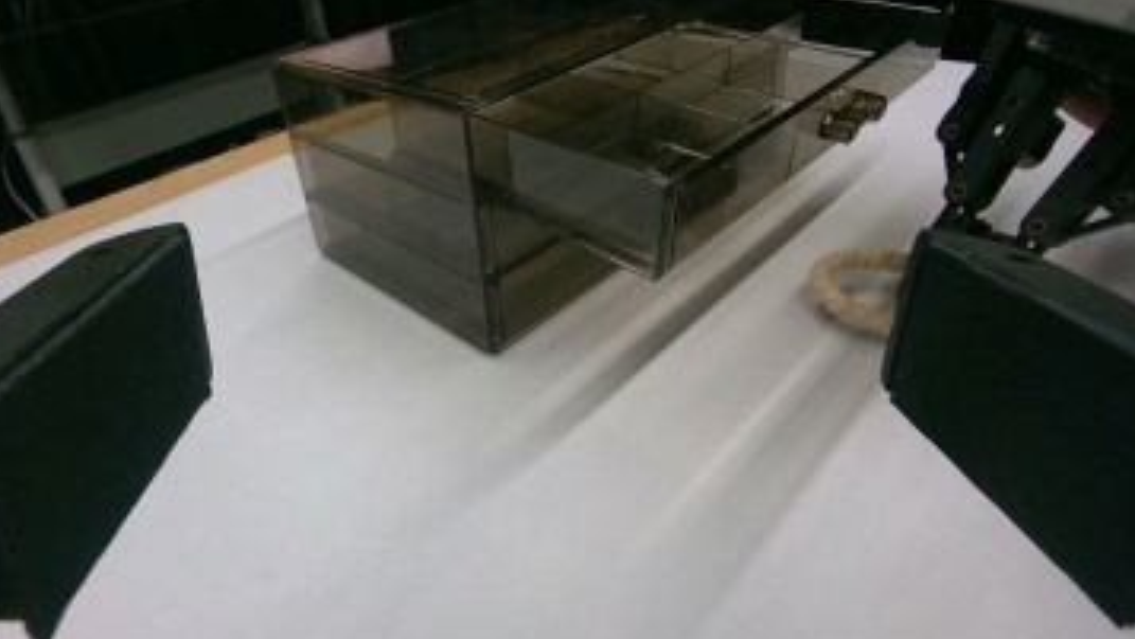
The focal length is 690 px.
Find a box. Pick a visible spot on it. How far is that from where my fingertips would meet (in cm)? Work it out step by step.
Where the fingertips would meet: at (557, 285), depth ≈ 11.2 cm
Box: at (573, 185), depth ≈ 21.9 cm
Ahead = object depth − fingertip depth = 21.9 − 11.2 = 10.7 cm
Right of the fingertips ≈ 1.5 cm
Down from the fingertips ≈ -3.0 cm
Distance = √(ahead² + right² + down²) = √(10.7² + 1.5² + (-3.0)²) = 11.2 cm
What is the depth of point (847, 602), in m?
0.182
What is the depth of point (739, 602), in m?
0.185
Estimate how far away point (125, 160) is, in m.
1.627
